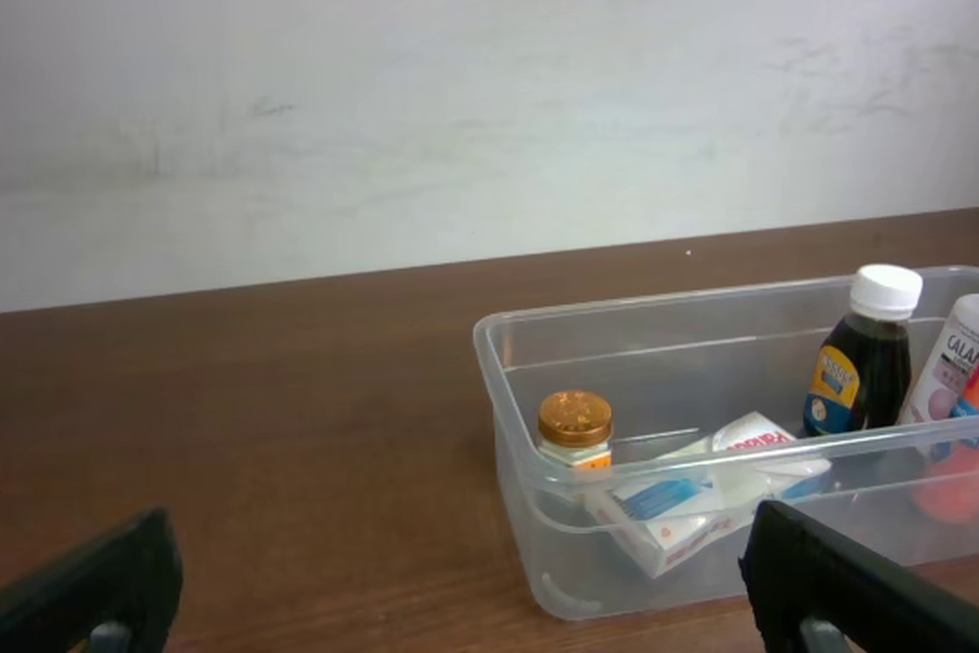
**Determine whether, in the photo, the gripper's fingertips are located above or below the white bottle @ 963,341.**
Below.

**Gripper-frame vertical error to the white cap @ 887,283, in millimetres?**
down: 42

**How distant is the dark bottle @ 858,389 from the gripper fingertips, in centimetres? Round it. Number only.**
32

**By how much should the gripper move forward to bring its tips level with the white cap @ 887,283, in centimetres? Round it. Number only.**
22

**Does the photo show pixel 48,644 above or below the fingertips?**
Below.

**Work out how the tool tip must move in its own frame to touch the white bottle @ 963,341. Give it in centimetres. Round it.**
right: 27; down: 7; forward: 21

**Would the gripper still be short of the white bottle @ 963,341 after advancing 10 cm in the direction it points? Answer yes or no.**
Yes.

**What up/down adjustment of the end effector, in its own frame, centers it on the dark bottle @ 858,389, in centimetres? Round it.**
down: 10

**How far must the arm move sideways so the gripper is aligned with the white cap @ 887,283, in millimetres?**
right: 221

